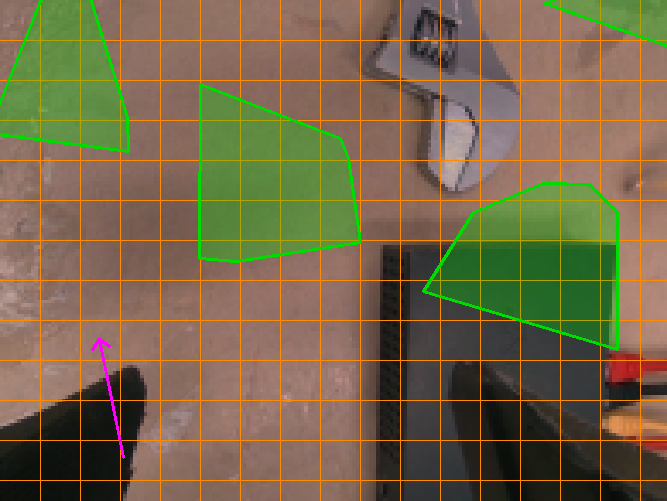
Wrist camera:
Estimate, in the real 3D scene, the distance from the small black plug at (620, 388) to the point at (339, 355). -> They're about 141 mm apart.
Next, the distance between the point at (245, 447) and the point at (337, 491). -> Just about 48 mm.
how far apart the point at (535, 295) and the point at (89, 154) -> My estimate is 178 mm.
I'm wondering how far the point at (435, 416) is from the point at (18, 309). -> My estimate is 158 mm.
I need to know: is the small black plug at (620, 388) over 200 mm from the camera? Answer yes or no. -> Yes.
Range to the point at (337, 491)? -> Roughly 248 mm from the viewpoint.
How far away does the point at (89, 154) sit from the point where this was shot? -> The point at (89, 154) sits about 203 mm away.
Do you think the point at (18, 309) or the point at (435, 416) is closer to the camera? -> The closer one is the point at (18, 309).
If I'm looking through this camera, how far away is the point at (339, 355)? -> 241 mm or so.
